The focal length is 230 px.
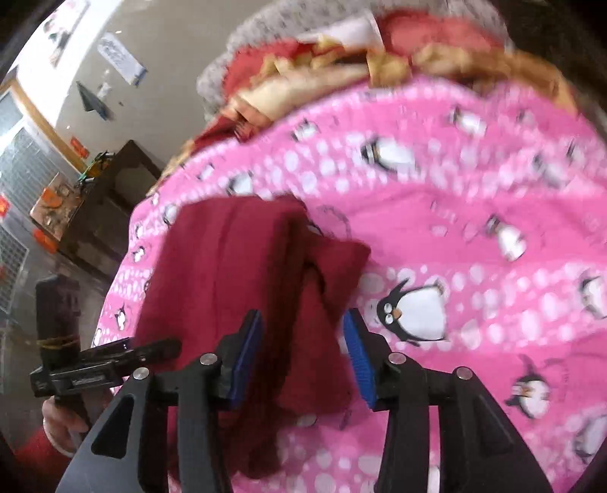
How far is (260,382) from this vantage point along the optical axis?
123mm

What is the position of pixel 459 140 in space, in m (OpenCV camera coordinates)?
(0.156, -0.114, 0.174)

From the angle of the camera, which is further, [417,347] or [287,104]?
[287,104]

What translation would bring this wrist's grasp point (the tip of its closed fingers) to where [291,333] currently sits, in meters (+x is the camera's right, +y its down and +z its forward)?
(-0.009, 0.012, 0.007)

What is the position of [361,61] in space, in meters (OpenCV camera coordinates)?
(0.092, -0.309, 0.269)

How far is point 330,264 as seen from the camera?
15.5cm

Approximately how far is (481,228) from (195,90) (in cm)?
151.9

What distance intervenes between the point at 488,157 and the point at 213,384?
0.896ft

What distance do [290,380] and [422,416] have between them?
3.46 inches

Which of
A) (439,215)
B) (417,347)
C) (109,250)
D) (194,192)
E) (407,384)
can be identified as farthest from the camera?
(109,250)

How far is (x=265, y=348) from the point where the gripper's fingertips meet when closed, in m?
0.029

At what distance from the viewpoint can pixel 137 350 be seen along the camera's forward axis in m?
0.147

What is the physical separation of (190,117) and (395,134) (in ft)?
4.935

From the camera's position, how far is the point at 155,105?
3.557 feet

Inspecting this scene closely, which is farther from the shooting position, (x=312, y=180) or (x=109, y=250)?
(x=109, y=250)

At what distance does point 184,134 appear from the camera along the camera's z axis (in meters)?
1.303

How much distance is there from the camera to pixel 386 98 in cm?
22.4

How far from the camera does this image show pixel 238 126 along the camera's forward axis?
1.132 ft

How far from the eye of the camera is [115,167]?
122.4cm

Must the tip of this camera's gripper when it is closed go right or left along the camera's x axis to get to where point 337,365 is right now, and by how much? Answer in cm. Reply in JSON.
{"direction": "right", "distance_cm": 2.0}

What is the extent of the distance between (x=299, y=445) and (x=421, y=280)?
153mm

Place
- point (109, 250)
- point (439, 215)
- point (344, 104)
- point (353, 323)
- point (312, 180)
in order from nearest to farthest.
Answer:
1. point (353, 323)
2. point (439, 215)
3. point (312, 180)
4. point (344, 104)
5. point (109, 250)

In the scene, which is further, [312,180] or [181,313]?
[312,180]

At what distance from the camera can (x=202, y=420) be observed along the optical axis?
0.156ft

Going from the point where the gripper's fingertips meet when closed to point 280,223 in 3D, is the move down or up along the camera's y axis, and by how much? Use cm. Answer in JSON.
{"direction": "up", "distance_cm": 5.6}

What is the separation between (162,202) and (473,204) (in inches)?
20.04

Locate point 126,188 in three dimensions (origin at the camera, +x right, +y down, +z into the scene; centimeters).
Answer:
(-173.0, -64.7, 172.2)
